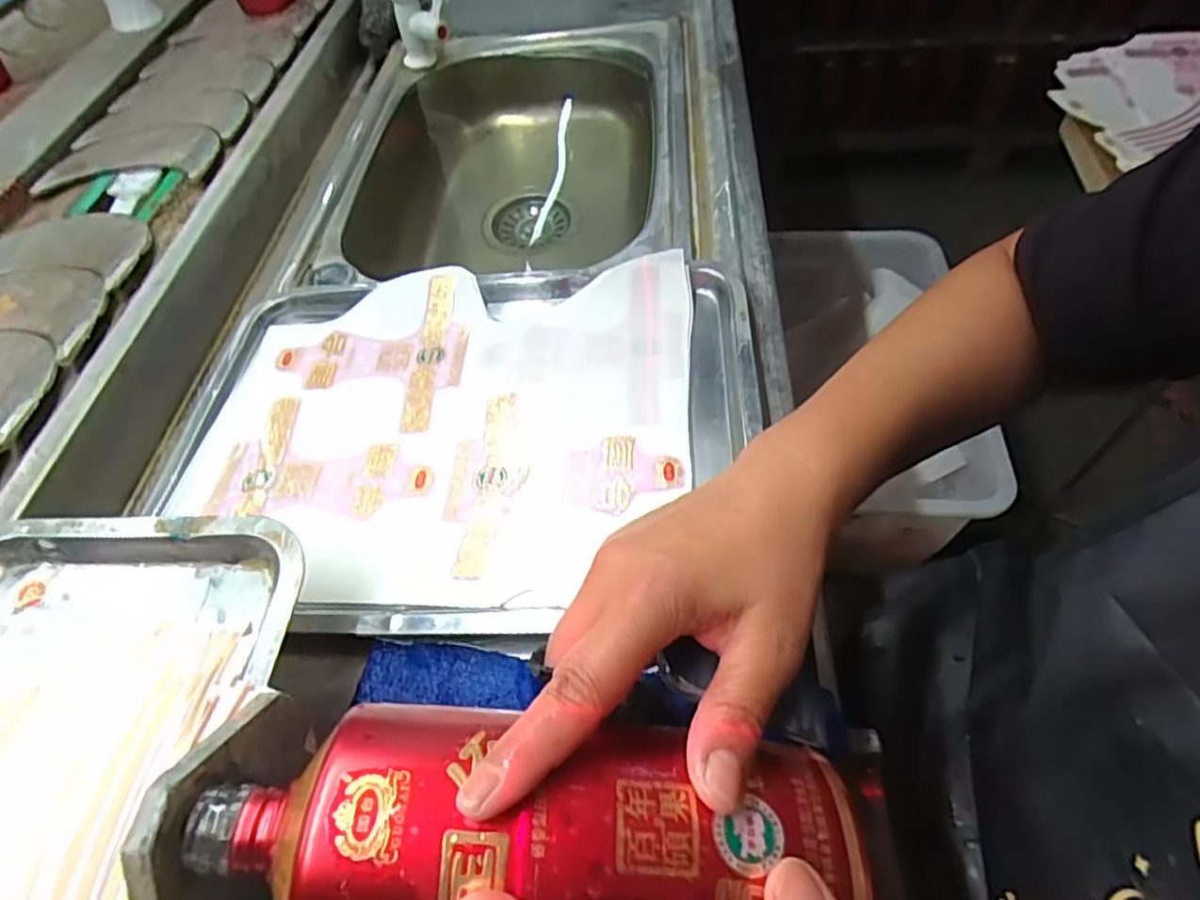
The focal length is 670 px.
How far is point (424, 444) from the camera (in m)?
0.424
